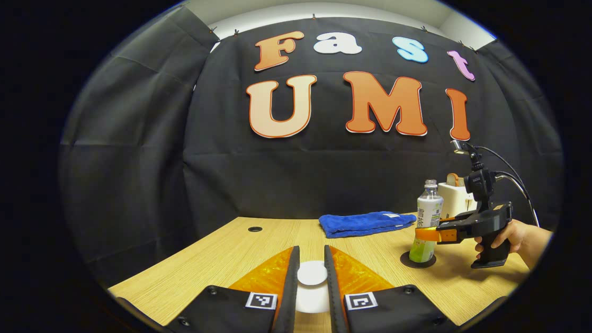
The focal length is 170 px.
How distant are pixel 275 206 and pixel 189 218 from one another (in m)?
0.44

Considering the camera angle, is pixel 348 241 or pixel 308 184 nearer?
pixel 348 241

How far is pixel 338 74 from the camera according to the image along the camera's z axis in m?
0.64

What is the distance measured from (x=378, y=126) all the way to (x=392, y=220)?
16.66 inches

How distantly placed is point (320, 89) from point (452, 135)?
66.1cm

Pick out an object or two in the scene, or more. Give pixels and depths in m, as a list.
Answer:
- blue towel [366, 223]: 0.529 m
- white teacup lid [312, 273]: 0.092 m
- wooden table [209, 258]: 0.349 m

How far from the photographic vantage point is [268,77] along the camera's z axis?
704 millimetres

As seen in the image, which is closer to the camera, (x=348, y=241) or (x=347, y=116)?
(x=348, y=241)

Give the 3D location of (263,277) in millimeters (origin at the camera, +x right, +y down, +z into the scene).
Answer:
(-22, 79, 85)

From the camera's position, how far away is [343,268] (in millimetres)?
92

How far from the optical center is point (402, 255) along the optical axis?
31.2 centimetres

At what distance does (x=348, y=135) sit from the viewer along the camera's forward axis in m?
0.65

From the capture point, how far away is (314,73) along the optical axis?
2.171ft

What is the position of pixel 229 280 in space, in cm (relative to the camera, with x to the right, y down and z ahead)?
(-15.1, 26.9, 26.3)

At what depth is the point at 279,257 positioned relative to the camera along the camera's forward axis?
0.11 meters

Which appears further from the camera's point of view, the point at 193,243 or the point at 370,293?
the point at 193,243

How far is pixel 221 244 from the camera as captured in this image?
44.8 cm

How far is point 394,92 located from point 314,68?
382 mm
